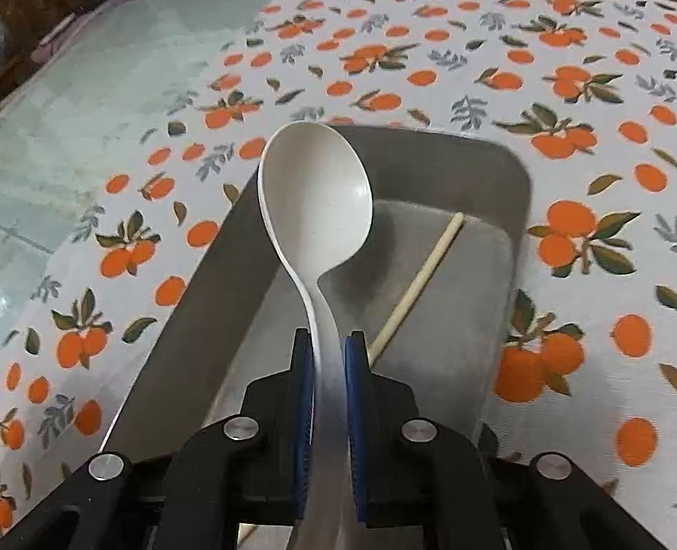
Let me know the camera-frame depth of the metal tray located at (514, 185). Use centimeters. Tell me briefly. It's about 17.1cm away.
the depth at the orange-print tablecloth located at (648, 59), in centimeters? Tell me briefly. It's roughly 25.2cm from the lens.
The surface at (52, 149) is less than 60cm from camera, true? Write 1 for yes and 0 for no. 1
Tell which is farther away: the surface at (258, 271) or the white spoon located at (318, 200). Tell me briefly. That's the surface at (258, 271).
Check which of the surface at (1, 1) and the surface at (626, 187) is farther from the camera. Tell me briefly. It would be the surface at (1, 1).
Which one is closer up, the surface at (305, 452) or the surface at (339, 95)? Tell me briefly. The surface at (305, 452) is closer to the camera.
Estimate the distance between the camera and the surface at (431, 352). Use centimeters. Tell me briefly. Depth: 18.5cm.
